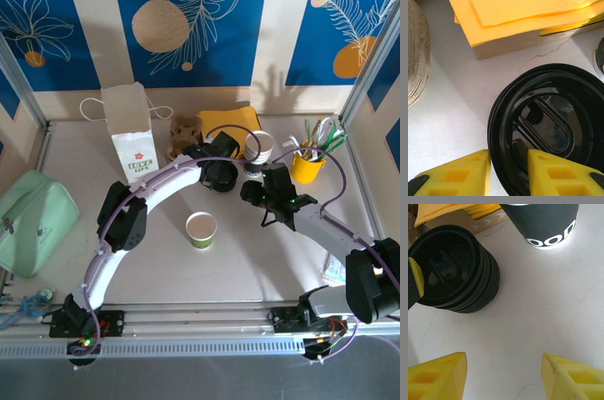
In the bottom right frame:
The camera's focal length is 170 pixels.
how far away is the black cup at 545,221 from the camera in this shot
14.7 centimeters

Distance of the surface at 491,326 from the lens?
21.5 centimeters

how far is the surface at 434,231 from the black cup at 545,221 in real life
11.9 centimeters

